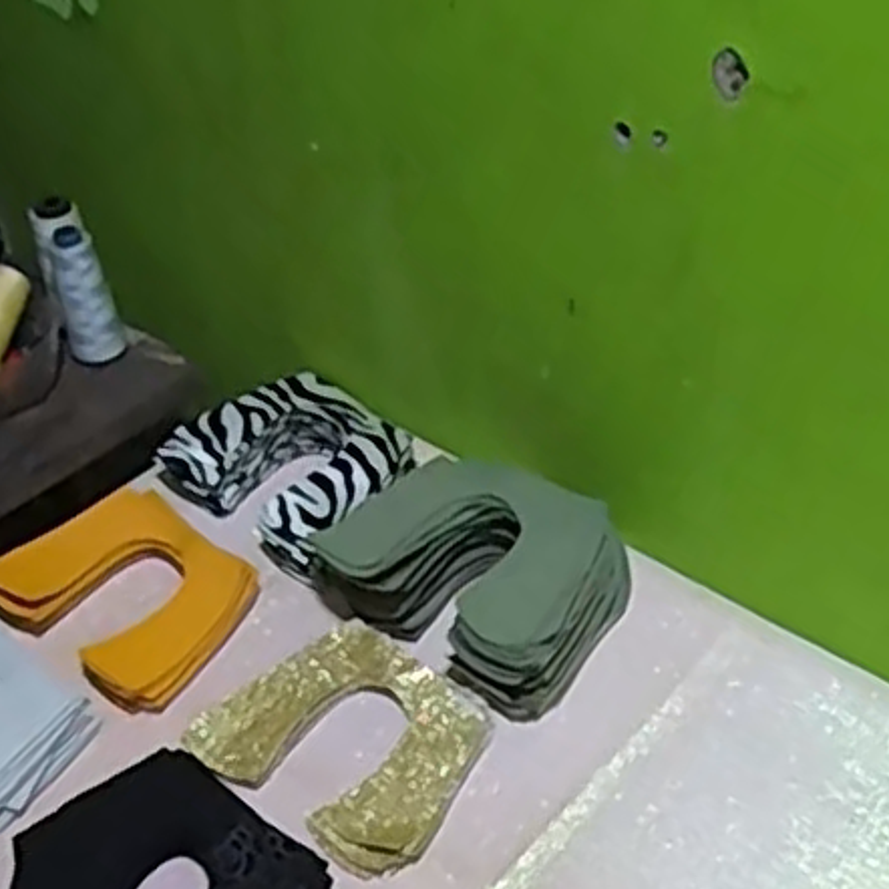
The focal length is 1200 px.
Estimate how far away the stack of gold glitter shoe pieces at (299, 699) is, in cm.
71.0
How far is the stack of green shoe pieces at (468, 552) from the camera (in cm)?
77.0
